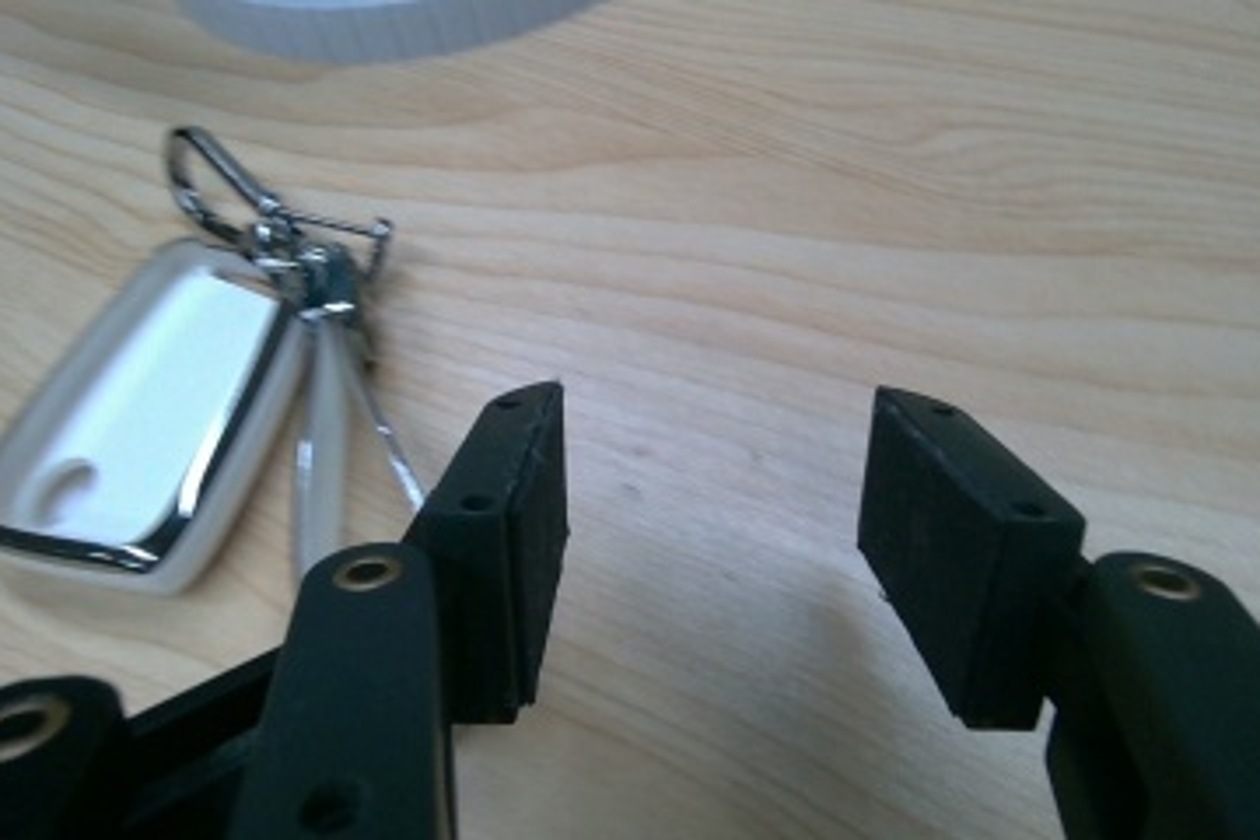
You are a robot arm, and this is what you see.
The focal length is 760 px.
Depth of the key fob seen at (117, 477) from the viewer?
~125mm.
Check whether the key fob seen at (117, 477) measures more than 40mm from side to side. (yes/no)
Yes.
